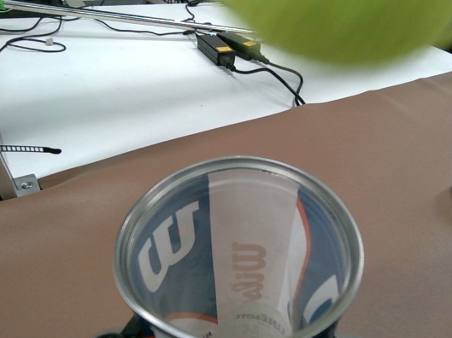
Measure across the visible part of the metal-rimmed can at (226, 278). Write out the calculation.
True size ≈ 7.9 cm
Opposite edges: (115, 278), (361, 278)
Size in the image = 361 − 115 = 246 px
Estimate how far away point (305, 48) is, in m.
0.159
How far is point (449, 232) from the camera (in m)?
0.413
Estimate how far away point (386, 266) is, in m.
0.361
